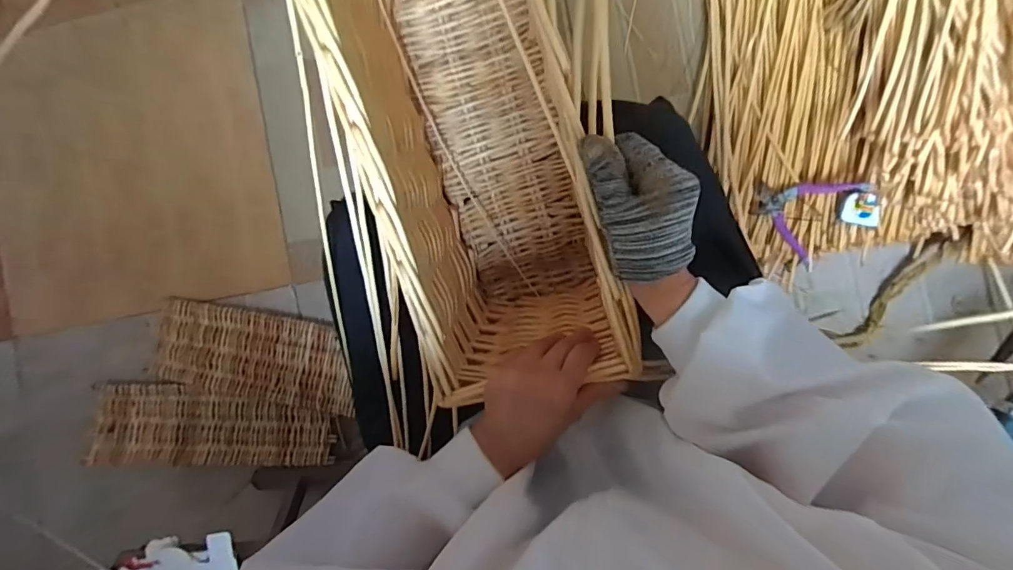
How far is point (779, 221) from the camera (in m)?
0.749
